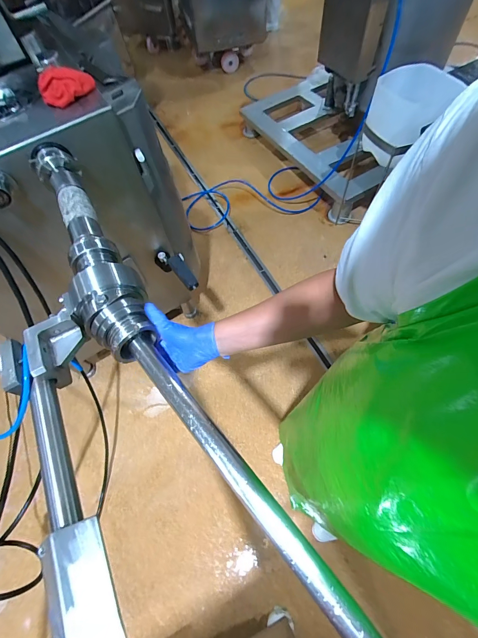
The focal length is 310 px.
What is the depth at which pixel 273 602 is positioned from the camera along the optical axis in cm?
115.1

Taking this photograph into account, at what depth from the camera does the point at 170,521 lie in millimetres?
1284

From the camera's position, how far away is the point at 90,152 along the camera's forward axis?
0.814 meters

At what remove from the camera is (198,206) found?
2176 mm

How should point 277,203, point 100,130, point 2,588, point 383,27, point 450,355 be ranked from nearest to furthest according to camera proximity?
point 450,355, point 100,130, point 2,588, point 383,27, point 277,203

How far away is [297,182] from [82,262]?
5.898 feet

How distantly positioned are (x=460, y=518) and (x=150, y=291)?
1367 mm

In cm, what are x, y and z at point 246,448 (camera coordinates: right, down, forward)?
(3.2, 58.7, 140.6)

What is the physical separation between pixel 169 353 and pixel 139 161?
651 mm

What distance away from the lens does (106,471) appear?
1.356 m

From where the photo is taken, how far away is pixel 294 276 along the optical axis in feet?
5.800

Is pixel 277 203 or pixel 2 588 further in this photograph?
pixel 277 203

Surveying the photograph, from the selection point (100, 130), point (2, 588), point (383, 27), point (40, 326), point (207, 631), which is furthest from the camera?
point (383, 27)

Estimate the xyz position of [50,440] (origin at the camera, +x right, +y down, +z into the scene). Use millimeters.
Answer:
(-289, 186, 476)

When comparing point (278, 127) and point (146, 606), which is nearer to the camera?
point (146, 606)

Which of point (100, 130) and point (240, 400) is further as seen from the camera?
point (240, 400)

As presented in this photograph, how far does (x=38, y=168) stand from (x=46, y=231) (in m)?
0.214

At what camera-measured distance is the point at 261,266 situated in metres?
1.834

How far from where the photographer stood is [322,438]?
44.0cm

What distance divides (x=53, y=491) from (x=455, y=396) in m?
0.500

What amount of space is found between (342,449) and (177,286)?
4.040ft

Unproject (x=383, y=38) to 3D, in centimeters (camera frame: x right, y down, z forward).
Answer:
(72.0, -139.7, 154.7)

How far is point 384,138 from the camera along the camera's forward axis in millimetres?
1256
